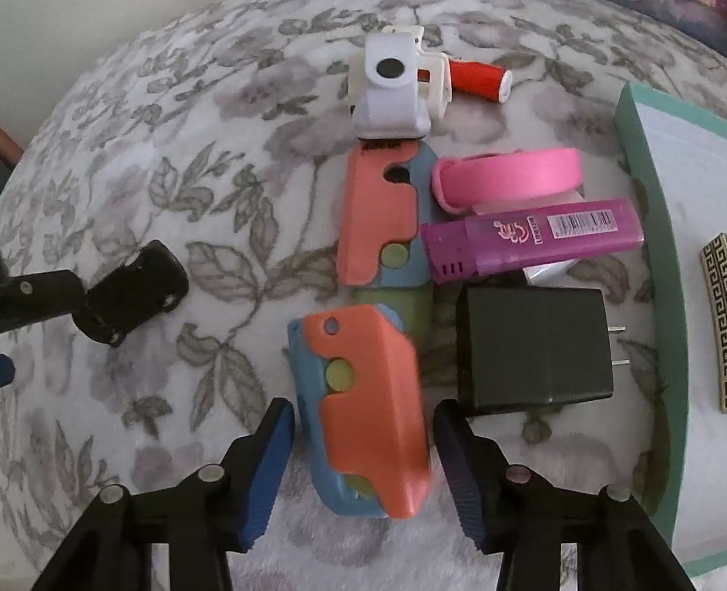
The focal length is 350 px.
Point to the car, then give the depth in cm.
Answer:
(134,293), 14.8 cm

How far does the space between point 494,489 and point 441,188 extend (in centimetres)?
9.9

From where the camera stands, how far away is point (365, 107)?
12.1 centimetres

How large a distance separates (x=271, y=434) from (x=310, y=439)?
0.88 inches

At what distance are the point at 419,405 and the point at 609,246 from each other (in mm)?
84

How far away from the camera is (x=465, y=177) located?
0.112 meters

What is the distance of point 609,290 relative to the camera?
0.410 ft

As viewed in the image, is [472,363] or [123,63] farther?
[123,63]

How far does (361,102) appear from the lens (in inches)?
4.78

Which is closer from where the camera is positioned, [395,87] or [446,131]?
[395,87]

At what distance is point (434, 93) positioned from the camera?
0.507ft

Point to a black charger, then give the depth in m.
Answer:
(535, 348), 0.097 m

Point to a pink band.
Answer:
(510, 175)

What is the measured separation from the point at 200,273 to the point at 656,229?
0.219 metres

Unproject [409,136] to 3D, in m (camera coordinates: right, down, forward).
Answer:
(0.020, -0.068, 0.138)

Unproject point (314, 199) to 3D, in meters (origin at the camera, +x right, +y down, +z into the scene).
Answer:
(-0.024, -0.047, 0.169)

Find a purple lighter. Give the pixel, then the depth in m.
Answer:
(533, 238), 0.101 m

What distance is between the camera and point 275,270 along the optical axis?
159 mm

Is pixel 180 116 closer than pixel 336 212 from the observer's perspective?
No

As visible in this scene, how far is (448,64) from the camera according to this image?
0.150m

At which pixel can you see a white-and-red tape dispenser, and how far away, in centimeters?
(395,86), 10.7 centimeters

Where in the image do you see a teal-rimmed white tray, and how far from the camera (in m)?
(664, 310), 0.105 m

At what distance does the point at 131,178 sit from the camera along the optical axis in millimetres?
215
